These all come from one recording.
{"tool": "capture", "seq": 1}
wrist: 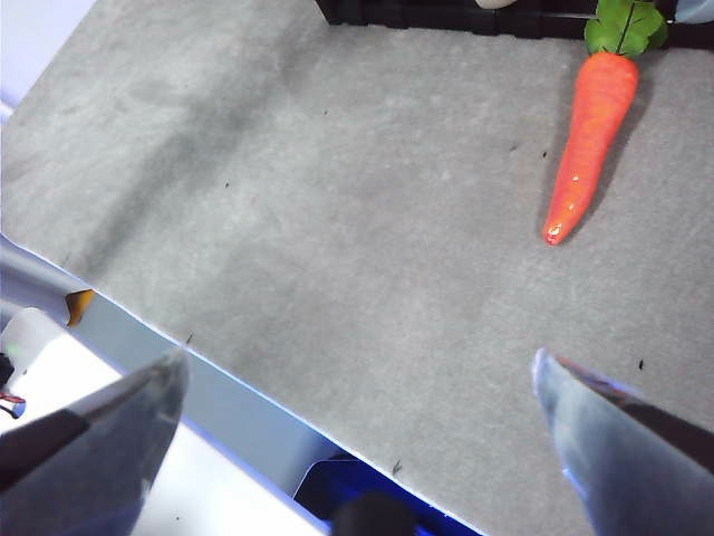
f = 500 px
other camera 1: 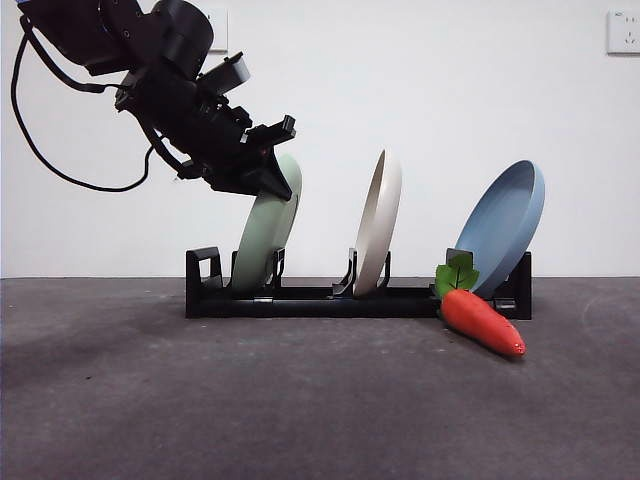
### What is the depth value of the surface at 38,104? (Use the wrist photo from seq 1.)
Around 73.4 centimetres

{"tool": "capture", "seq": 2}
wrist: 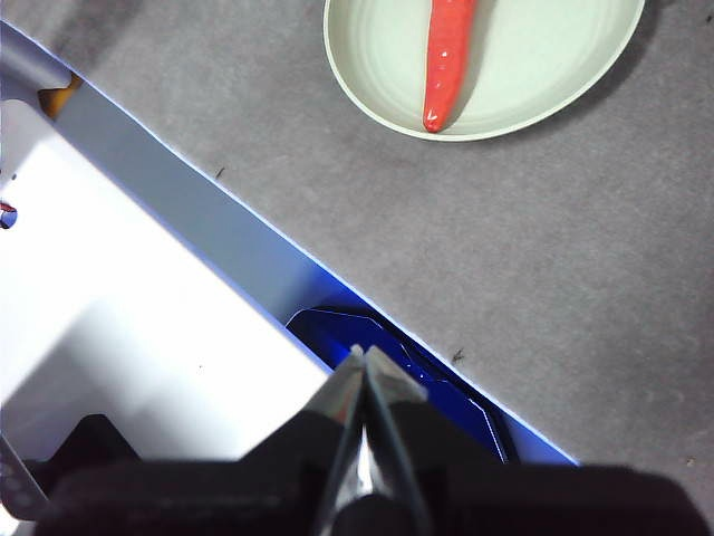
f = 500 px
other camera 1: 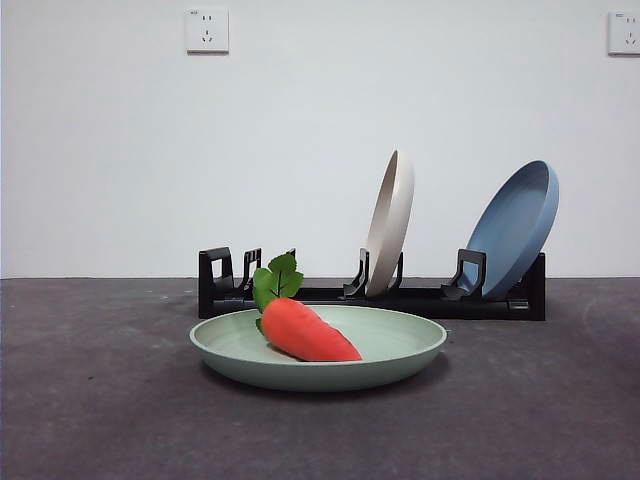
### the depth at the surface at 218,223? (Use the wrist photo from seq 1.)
Around 48.7 centimetres

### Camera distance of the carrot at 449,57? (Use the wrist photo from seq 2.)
Around 31.7 centimetres

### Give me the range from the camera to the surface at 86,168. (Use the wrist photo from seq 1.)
Around 61.5 centimetres

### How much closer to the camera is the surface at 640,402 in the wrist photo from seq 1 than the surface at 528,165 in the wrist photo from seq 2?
20.8 centimetres

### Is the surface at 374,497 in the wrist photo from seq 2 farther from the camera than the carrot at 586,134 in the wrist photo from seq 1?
No

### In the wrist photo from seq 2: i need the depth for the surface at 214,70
Around 39.7 centimetres

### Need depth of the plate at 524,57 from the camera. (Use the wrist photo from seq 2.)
Around 32.3 centimetres

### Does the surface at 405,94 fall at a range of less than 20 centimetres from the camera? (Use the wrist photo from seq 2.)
No

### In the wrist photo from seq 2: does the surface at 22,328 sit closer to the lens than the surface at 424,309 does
No

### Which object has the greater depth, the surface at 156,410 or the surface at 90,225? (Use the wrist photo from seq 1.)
The surface at 90,225

